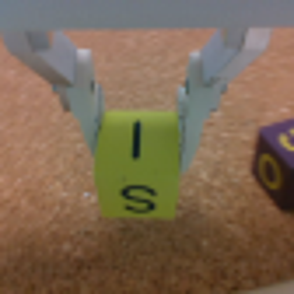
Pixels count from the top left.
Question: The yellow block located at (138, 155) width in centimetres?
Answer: 3.5 cm

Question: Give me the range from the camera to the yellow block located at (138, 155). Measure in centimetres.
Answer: 16.1 cm

